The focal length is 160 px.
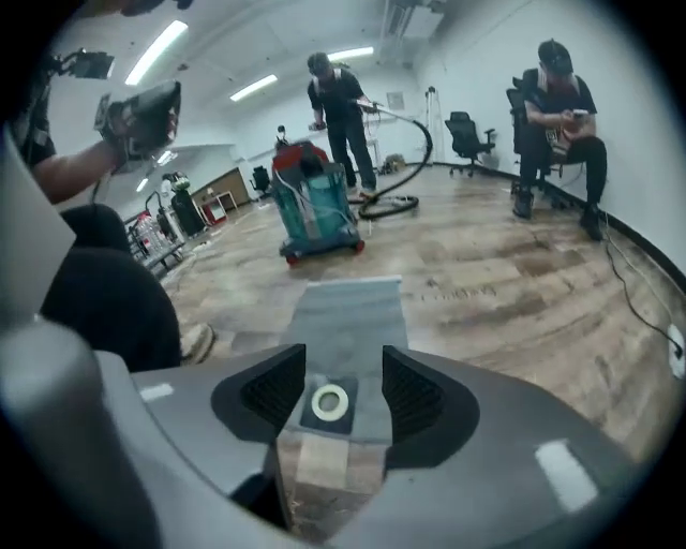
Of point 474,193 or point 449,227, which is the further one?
point 474,193

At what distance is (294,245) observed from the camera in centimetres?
64.8

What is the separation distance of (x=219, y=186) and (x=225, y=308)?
6.841 m

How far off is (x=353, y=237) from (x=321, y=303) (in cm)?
30.2

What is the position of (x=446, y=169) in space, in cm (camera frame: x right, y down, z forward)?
(206.3, -197.6, 264.9)

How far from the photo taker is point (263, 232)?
1.296m

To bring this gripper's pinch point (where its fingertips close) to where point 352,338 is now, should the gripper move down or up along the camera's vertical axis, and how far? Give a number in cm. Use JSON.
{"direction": "down", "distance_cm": 11.1}

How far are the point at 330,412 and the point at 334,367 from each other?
3.69 inches

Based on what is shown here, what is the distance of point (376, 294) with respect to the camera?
0.451m

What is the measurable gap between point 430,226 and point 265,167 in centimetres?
586.1

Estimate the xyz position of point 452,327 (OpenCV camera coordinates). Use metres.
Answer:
(0.244, 0.137, 0.310)

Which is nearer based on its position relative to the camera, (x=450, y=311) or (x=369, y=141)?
(x=450, y=311)

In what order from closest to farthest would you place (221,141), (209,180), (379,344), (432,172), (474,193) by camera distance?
1. (379,344)
2. (474,193)
3. (432,172)
4. (221,141)
5. (209,180)

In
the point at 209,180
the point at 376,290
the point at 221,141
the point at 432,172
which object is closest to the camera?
the point at 376,290

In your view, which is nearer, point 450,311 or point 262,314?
point 450,311

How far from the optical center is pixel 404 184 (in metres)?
1.761

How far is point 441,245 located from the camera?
0.587 m

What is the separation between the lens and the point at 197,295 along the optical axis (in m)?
0.669

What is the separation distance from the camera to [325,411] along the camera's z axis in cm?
22.2

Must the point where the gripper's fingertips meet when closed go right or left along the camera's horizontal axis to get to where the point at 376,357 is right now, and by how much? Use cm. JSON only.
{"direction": "right", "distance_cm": 7.2}

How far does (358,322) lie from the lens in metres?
0.385

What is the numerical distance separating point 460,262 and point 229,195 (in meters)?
7.056

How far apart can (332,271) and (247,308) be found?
343mm

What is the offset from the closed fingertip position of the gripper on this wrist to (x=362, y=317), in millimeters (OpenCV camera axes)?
(52, 76, 285)

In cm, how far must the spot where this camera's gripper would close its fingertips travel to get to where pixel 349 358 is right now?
24.7

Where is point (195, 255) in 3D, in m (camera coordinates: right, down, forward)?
(-1.544, -0.116, 1.299)

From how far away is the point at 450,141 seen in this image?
105.60 inches
